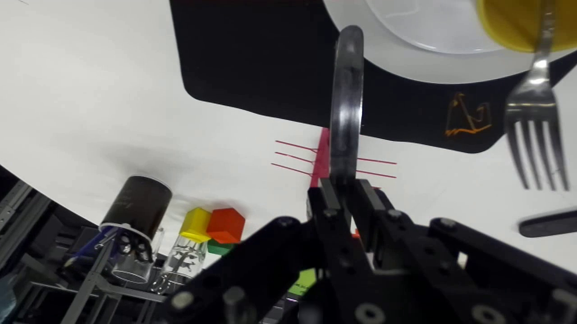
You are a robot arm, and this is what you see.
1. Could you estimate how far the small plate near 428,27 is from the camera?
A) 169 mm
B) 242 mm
B
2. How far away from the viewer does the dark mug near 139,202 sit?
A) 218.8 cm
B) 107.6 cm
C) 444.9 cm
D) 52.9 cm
D
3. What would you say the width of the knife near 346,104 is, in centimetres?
1.6 cm
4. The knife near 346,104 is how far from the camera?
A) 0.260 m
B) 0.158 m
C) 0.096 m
B
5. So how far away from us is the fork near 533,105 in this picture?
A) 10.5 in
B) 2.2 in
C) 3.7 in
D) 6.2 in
D
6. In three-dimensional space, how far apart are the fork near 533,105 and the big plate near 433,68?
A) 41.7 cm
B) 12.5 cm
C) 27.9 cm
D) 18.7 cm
B
